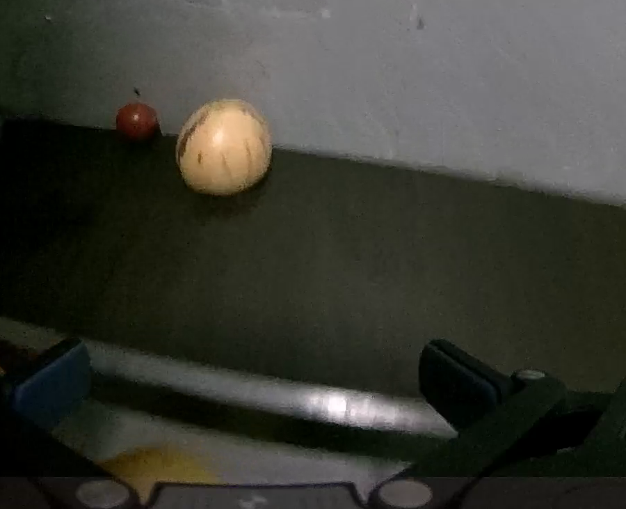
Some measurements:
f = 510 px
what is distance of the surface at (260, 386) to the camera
~19.4 cm
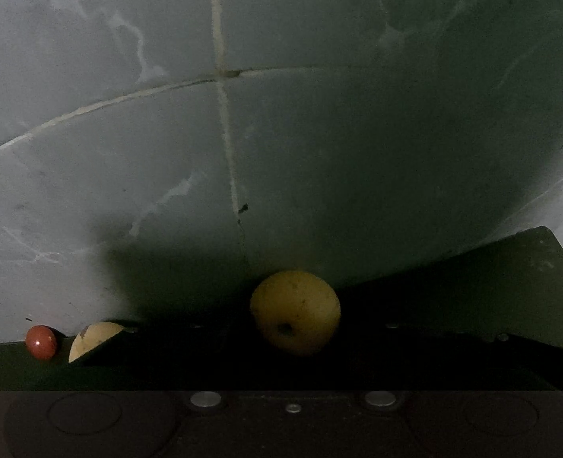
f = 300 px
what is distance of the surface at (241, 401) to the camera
~5.5 cm
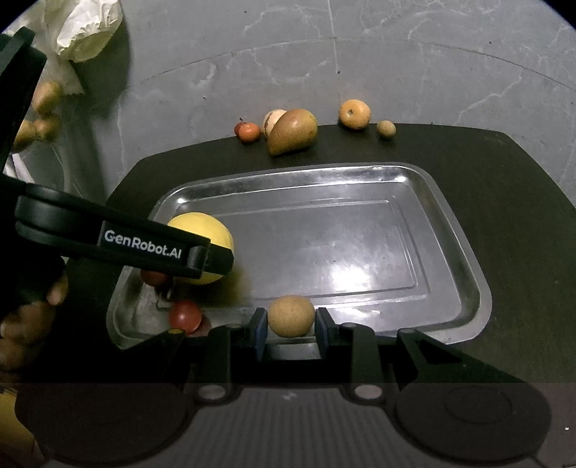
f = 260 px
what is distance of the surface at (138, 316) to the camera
~19.9 cm
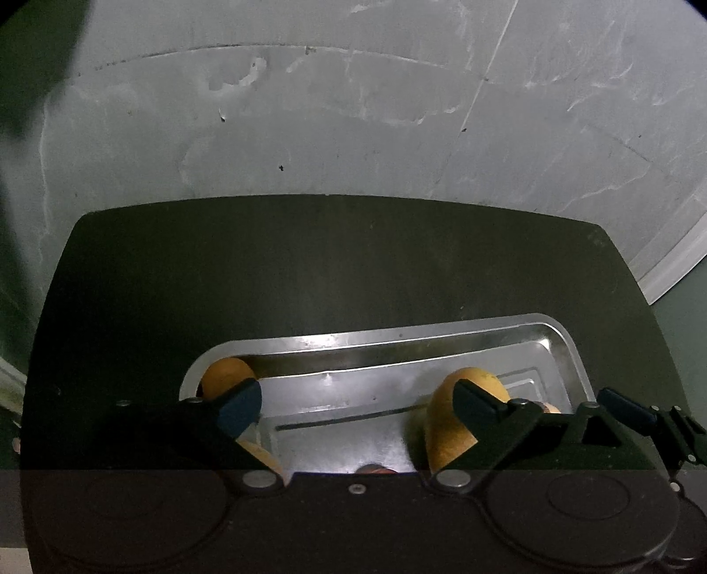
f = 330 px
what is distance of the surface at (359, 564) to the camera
~3.7 cm
